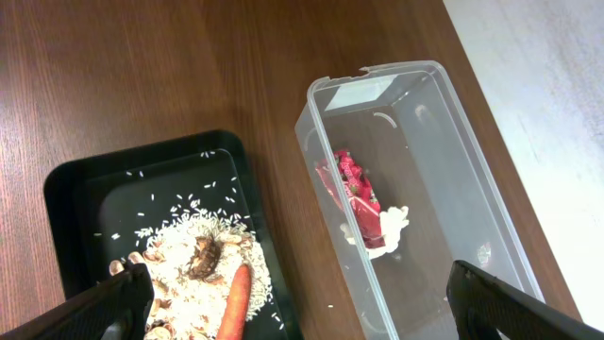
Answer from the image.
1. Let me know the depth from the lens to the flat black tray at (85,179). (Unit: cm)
31.9 cm
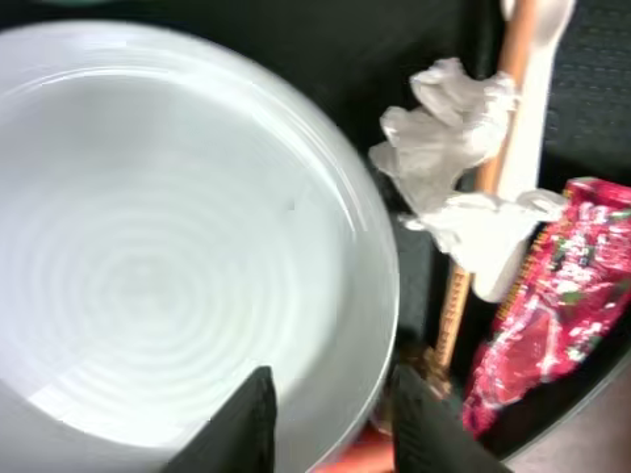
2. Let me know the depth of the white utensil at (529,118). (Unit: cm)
15.3 cm
